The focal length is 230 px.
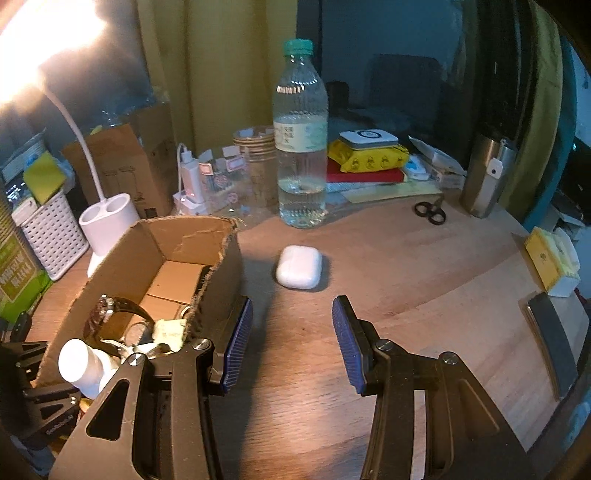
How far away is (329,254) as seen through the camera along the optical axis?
0.878 feet

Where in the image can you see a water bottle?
[299,148]

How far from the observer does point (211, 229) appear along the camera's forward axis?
0.213 m

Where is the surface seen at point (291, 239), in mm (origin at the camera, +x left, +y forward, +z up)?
(1, 289, 2)

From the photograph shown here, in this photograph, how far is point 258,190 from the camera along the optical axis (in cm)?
30.5

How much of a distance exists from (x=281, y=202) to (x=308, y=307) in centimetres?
14.6

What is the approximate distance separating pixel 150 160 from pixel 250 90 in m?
0.203

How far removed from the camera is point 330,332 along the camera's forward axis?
0.192 metres

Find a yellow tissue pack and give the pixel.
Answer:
(550, 262)

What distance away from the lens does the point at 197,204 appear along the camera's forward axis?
0.309 m

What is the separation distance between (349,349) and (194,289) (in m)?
0.187

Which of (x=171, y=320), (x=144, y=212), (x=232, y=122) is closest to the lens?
(x=171, y=320)

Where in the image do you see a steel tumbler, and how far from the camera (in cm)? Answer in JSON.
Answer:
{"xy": [483, 177], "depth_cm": 26.5}

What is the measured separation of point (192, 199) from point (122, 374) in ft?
0.977

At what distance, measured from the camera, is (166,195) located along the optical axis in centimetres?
31.9

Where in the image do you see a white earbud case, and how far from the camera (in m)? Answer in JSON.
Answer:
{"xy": [299, 267], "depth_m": 0.226}

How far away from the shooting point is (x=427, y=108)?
0.529 metres

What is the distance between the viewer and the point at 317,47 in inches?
13.91

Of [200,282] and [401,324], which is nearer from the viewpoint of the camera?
[401,324]

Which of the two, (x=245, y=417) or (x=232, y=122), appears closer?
(x=245, y=417)

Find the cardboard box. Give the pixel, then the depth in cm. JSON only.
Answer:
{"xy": [155, 240], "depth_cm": 23.3}

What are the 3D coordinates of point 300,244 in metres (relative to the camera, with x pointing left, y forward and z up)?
(-0.010, 0.281, -0.004)
